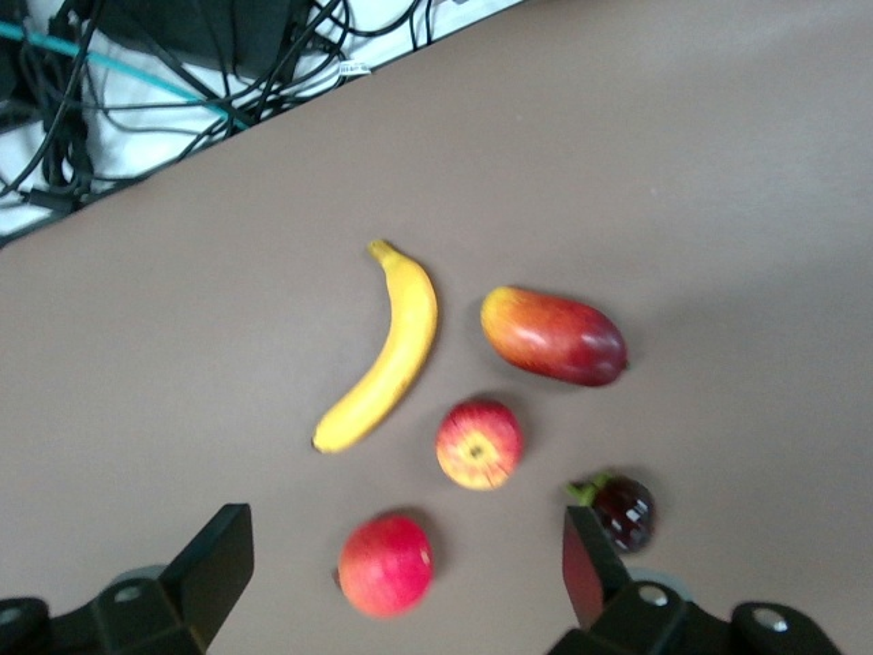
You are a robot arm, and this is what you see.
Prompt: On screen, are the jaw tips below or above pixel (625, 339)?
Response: In the image, the jaw tips are below pixel (625, 339).

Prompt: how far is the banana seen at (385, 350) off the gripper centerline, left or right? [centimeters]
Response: Looks like 3.7 centimeters left.

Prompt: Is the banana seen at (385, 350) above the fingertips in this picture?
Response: Yes.

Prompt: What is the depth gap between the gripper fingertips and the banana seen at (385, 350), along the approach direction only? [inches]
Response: That'd be 11.2 inches.

